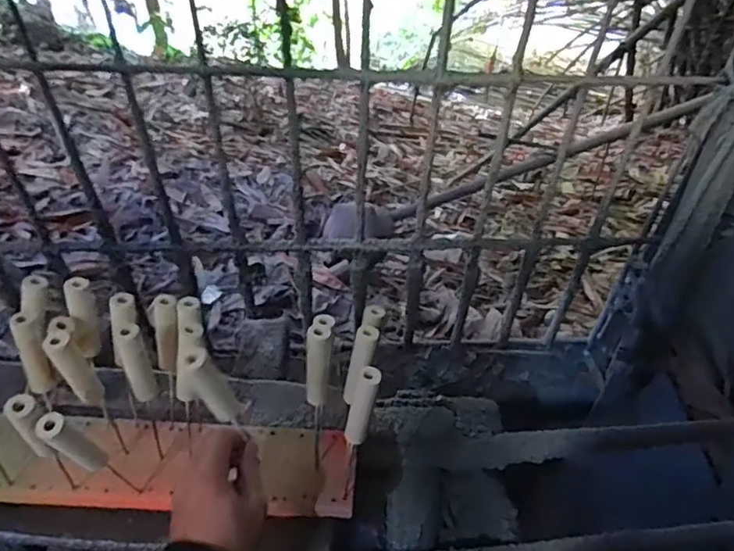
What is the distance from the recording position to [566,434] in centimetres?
74.4

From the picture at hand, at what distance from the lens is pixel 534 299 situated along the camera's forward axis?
264.3cm

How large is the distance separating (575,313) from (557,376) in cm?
137.0

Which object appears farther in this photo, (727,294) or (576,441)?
(727,294)

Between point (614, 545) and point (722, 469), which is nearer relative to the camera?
point (614, 545)

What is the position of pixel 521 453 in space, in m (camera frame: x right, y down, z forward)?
(0.198, 0.227, 0.746)

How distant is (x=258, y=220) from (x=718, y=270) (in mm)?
1980

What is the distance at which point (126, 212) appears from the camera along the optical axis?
2.614m

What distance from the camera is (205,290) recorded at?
2132 mm

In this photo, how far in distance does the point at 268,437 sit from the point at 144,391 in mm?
153

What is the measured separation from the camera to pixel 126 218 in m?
2.574

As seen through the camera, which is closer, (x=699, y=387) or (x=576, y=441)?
(x=576, y=441)

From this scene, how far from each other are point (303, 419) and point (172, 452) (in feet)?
0.467

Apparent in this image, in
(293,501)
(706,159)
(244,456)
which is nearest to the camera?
(244,456)

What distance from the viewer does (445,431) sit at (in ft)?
2.505

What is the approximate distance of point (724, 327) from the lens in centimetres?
96.2

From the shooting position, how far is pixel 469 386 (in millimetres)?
1326

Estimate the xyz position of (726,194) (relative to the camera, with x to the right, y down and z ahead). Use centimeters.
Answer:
(53.5, -12.0, 85.9)

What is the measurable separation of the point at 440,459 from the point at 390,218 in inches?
69.10

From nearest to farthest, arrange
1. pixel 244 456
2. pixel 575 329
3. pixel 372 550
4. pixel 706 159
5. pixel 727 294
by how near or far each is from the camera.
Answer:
pixel 244 456 < pixel 372 550 < pixel 706 159 < pixel 727 294 < pixel 575 329

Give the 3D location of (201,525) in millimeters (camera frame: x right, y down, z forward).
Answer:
(-127, 192, 464)

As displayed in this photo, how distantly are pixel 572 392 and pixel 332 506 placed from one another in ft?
2.895

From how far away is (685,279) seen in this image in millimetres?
983
